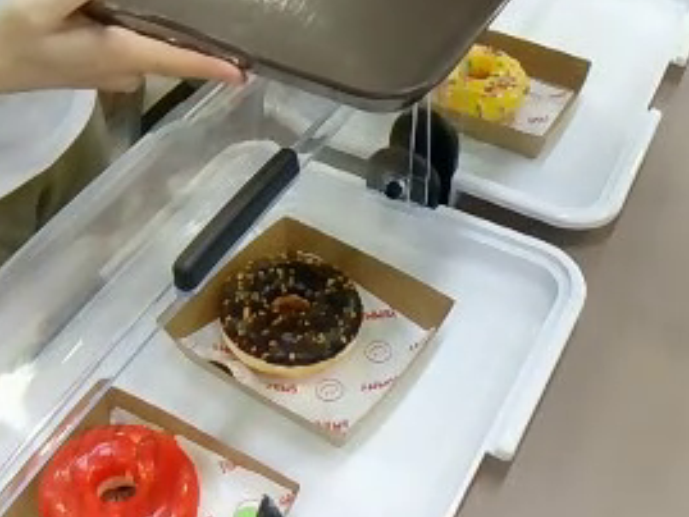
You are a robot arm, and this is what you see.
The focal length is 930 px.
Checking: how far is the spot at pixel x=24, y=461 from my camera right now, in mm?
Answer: 354
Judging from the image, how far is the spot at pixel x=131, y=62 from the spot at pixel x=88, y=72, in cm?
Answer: 2.8
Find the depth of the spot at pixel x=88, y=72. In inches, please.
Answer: 19.9
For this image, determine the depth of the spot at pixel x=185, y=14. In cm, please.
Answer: 50.6
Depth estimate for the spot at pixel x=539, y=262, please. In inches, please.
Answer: 25.1
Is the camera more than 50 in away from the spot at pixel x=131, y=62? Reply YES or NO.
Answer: NO
